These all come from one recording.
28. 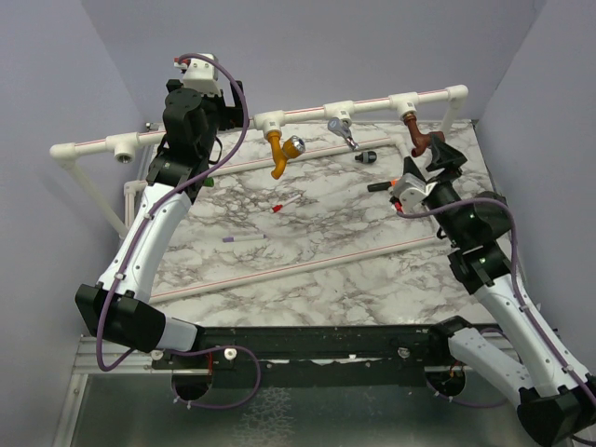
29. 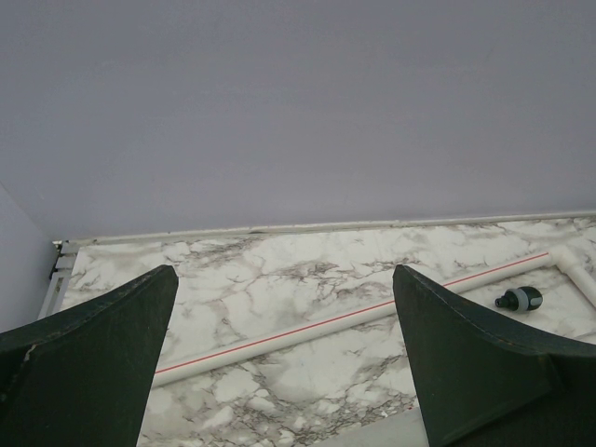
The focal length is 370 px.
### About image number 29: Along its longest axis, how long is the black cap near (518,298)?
I make the black cap near (518,298) about 70 millimetres.

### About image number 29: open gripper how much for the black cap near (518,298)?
37 millimetres wide.

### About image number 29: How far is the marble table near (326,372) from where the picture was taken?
Depth: 507 millimetres.

